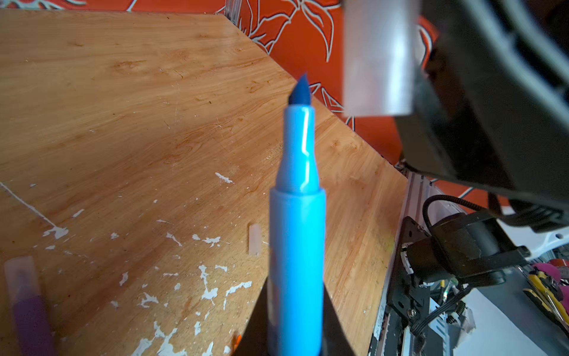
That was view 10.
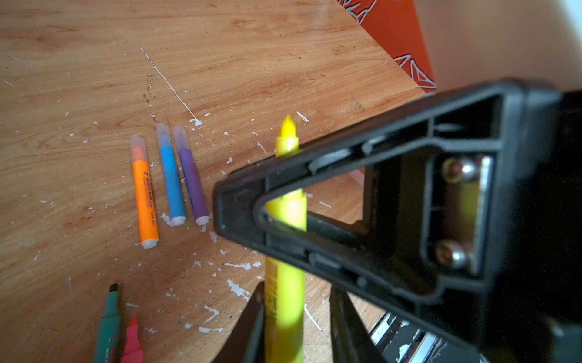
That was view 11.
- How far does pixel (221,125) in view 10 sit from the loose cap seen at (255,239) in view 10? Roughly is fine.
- It's about 8 in.
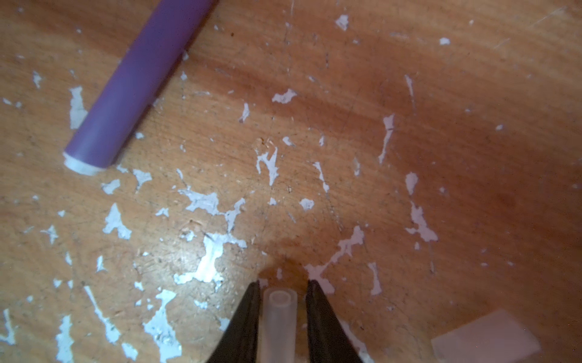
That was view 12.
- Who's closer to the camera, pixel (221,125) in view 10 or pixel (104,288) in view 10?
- Pixel (104,288) in view 10 is closest.
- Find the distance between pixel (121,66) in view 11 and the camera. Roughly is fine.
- Somewhere near 12 in.
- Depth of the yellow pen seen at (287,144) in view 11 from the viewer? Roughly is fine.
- It's roughly 3 in from the lens.
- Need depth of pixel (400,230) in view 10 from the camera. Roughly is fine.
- 16 in.
